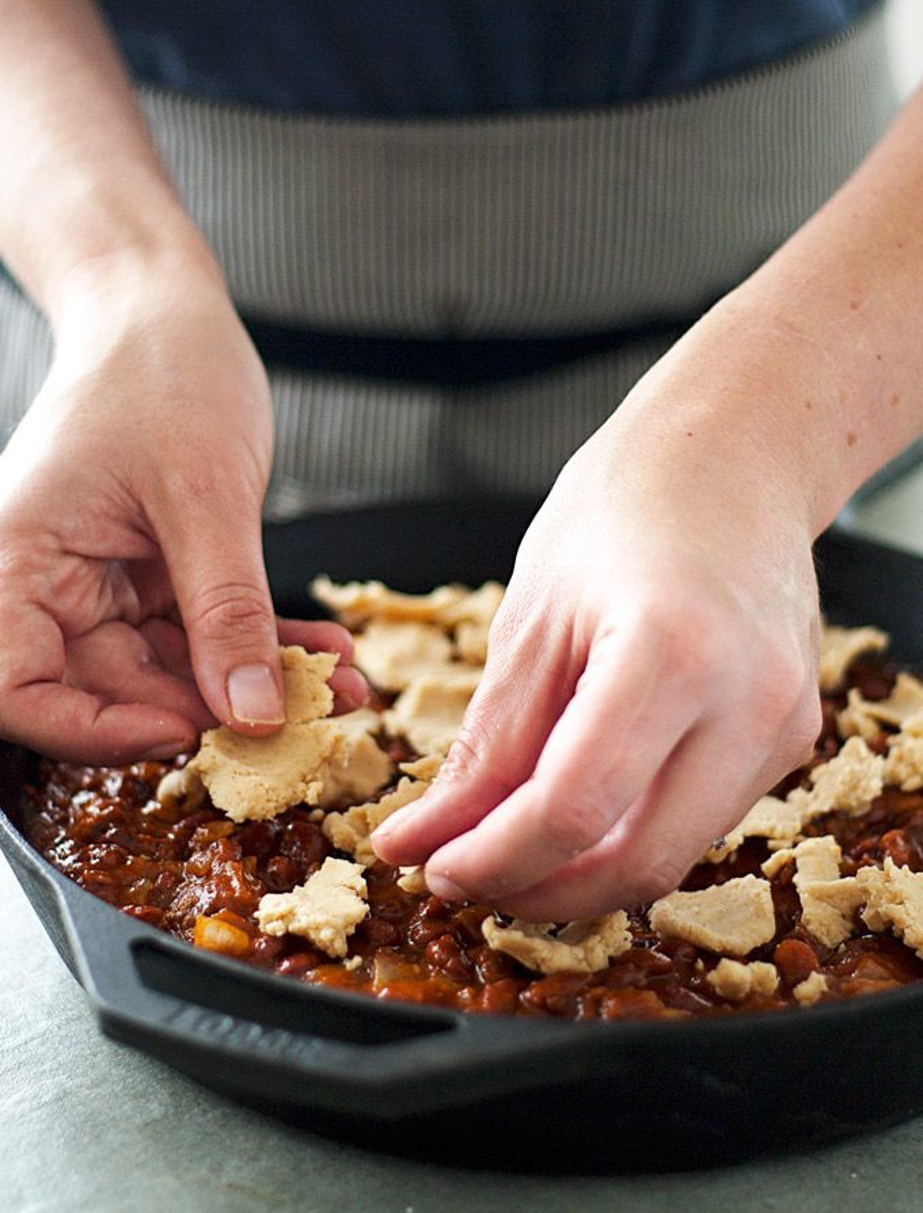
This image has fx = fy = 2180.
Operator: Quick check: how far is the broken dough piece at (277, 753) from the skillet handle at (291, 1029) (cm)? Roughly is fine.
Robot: 15
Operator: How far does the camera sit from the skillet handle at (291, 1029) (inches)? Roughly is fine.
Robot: 22
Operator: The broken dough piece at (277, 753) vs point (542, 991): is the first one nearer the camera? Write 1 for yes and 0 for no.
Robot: 0
